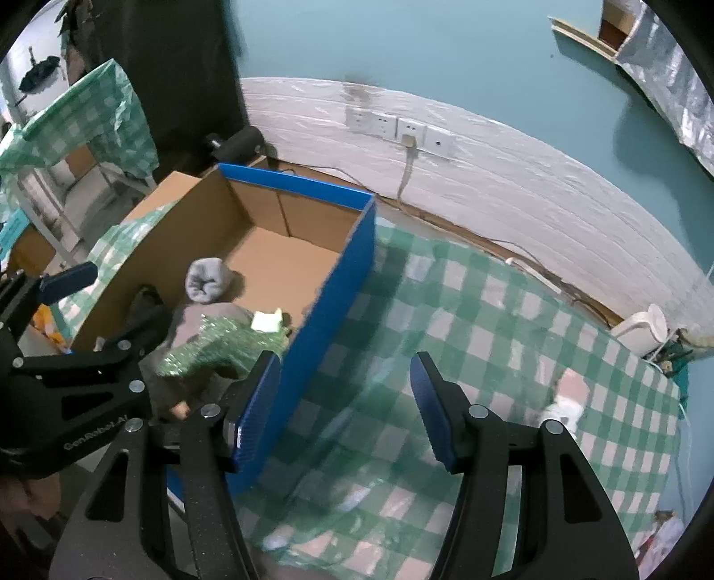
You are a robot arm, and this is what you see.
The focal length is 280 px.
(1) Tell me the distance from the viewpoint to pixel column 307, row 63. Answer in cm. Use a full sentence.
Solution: The camera sees pixel column 307, row 63 at a depth of 62.7 centimetres.
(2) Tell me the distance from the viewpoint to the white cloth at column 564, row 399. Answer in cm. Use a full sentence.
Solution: The camera sees the white cloth at column 564, row 399 at a depth of 21.7 centimetres.
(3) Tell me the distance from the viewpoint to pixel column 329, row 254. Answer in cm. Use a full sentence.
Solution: The camera sees pixel column 329, row 254 at a depth of 35.5 centimetres.
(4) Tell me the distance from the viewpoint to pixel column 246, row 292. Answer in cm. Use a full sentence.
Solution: The camera sees pixel column 246, row 292 at a depth of 33.3 centimetres.
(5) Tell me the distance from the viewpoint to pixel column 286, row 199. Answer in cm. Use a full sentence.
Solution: The camera sees pixel column 286, row 199 at a depth of 31.3 centimetres.
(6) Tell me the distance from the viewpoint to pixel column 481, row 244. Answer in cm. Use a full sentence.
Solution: The camera sees pixel column 481, row 244 at a depth of 80.3 centimetres.
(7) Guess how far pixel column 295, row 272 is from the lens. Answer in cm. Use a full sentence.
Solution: The distance between the lens and pixel column 295, row 272 is 34.4 centimetres.
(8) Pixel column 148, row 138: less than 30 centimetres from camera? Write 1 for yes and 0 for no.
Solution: 0
